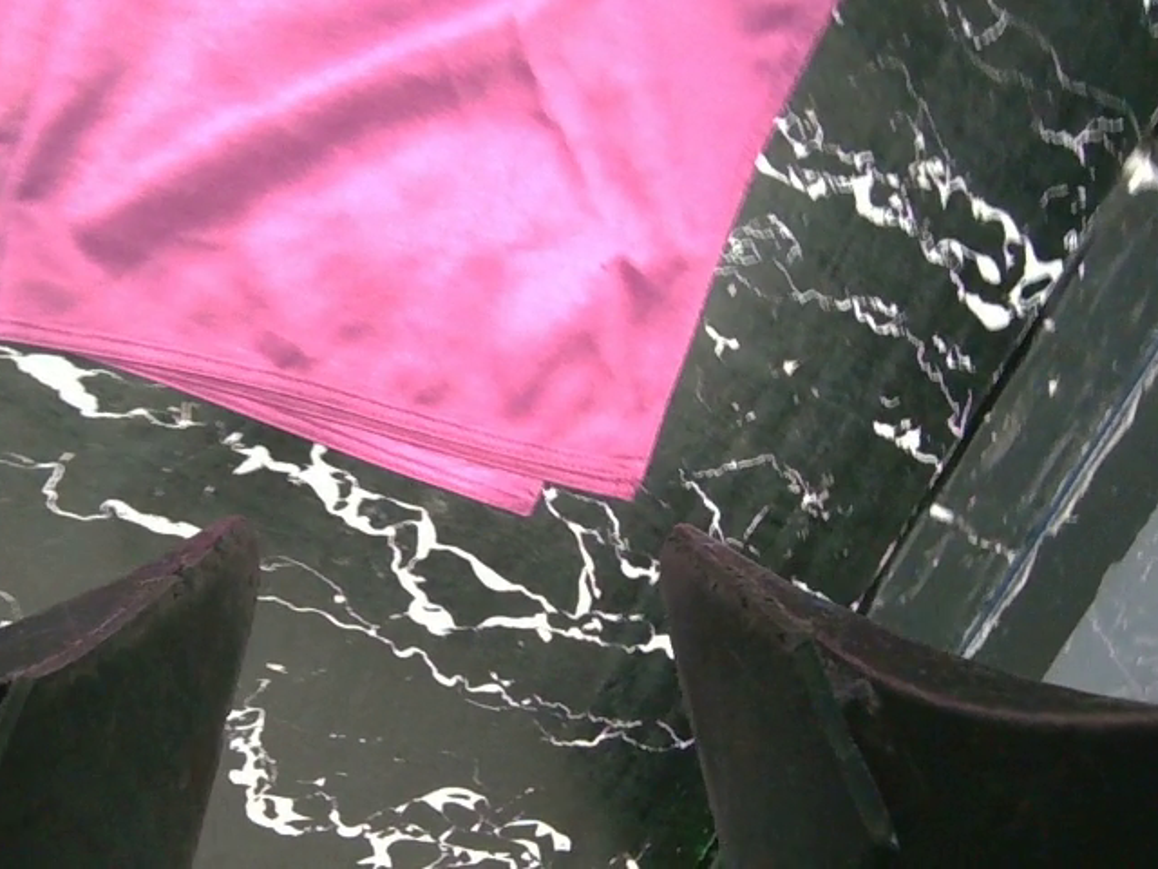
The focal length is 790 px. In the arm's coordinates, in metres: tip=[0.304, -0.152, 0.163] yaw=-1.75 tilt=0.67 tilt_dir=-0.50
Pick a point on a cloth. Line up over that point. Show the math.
Cloth: at (357, 212)
Where the gripper would land: (366, 396)
Error right in the image ~ -0.002 m
Error up in the image ~ 0.065 m
Image right, in the arm's axes = (cos(yaw), sin(yaw)) = (cos(-1.75), sin(-1.75)) = (-0.178, -0.984)
Image up, in the arm's axes = (-sin(yaw), cos(yaw)) = (0.984, -0.178)
Move = error right * image right + error up * image up = -0.002 * (-0.178, -0.984) + 0.065 * (0.984, -0.178) = (0.064, -0.010) m
New position = tip + move = (0.304, -0.152) + (0.064, -0.010) = (0.368, -0.162) m
Distance to move = sqrt(0.064**2 + (-0.010)**2) = 0.065 m
Already lined up (within 0.02 m)? 0.065 >= 0.02, so no
